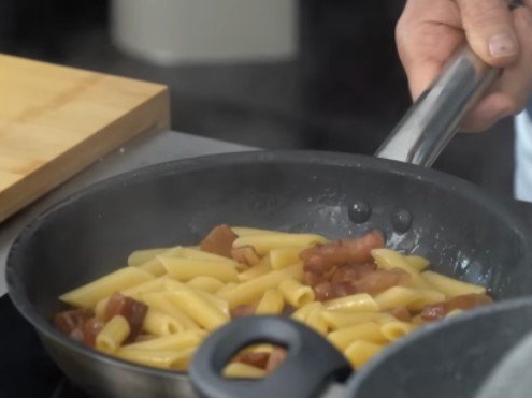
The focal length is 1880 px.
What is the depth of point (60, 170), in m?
1.047
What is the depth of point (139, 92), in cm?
111.8
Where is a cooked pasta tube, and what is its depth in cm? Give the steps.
Position in the image: (105, 286)
Endpoints: (61, 300), (146, 271)
Size in pixels = sqrt((146 - 61)^2 + (300 - 271)^2) = 90 px
Actual size: about 4.5 cm
Distance = focal length * actual size / size in pixels = 1880 * 4.5 / 90 = 94.0 cm
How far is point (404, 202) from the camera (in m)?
0.968
